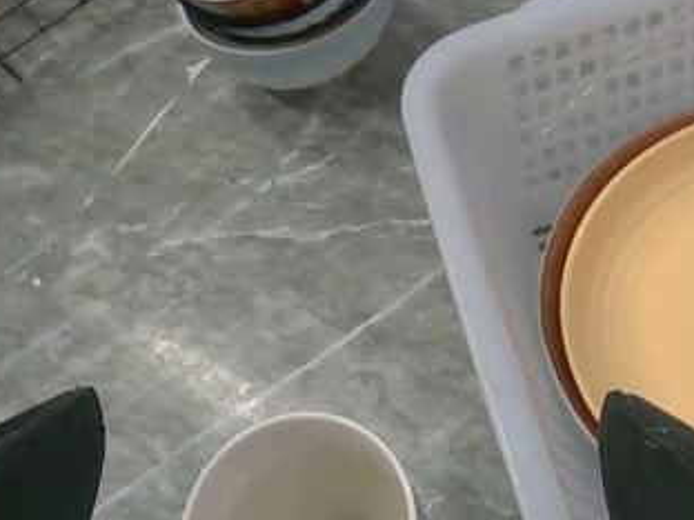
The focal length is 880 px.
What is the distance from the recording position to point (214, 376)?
0.441 metres

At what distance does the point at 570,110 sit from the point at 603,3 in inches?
2.00

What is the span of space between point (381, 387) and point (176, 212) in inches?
6.41

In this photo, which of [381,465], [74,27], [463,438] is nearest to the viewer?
[381,465]

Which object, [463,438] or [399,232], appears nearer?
[463,438]

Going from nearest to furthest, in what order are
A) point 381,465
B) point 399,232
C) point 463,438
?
1. point 381,465
2. point 463,438
3. point 399,232

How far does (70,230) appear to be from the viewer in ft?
1.664

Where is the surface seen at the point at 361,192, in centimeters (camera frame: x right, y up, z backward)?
(0.8, 3.6, -47.5)

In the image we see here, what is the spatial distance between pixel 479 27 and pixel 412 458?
19.3cm

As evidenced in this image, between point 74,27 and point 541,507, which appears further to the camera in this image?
point 74,27

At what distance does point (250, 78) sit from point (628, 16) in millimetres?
204

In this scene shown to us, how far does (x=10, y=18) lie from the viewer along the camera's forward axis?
1.991 feet

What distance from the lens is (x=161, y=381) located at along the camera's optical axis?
446mm

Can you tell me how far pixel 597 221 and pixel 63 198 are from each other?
0.308 m

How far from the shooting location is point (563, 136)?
410 millimetres

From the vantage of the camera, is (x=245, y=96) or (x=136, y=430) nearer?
(x=136, y=430)

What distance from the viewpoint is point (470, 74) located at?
37.3 cm

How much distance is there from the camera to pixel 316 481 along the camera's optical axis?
341 millimetres

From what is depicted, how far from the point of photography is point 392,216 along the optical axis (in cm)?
46.4

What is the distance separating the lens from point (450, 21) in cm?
52.0

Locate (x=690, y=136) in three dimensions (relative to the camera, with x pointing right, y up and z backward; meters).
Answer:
(0.155, 0.056, -0.391)

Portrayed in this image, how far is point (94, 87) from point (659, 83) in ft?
1.121

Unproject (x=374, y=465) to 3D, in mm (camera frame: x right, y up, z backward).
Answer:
(10, -75, -316)
